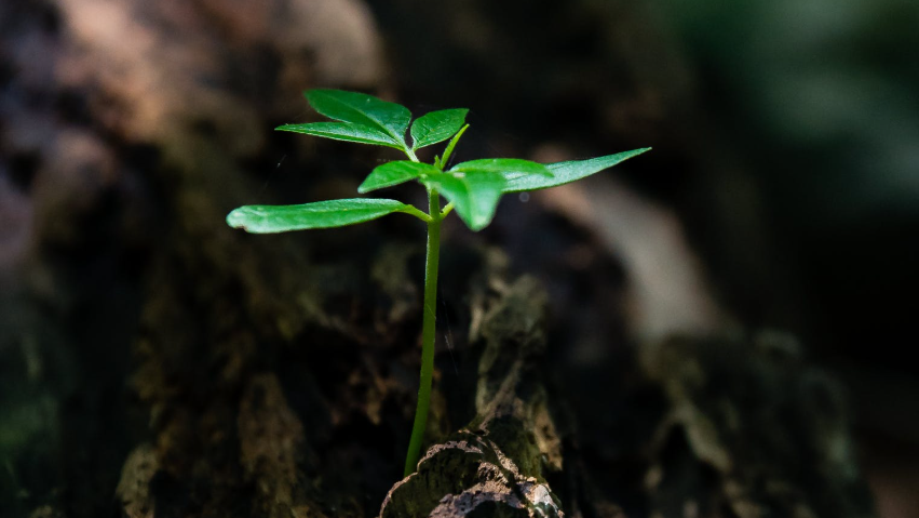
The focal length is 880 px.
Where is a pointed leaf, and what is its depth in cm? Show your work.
Pixel: (313, 213)
Edges: (226, 221), (409, 207)
Size in pixels = √((409 - 226)² + (221 - 207)²) = 184 px
Physical size ≈ 2.6 cm
Distance = focal length · physical size / size in pixels = 880 · 2.6 / 184 = 12.4 cm
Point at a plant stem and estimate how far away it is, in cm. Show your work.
Pixel: (427, 332)
Edges: (415, 470), (436, 191)
Size in pixels = √((436 - 415)² + (470 - 191)²) = 280 px
Physical size ≈ 4.6 cm
Distance = focal length · physical size / size in pixels = 880 · 4.6 / 280 = 14.5 cm
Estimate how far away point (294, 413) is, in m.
0.186
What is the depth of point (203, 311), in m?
0.205
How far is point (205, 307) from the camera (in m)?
0.206
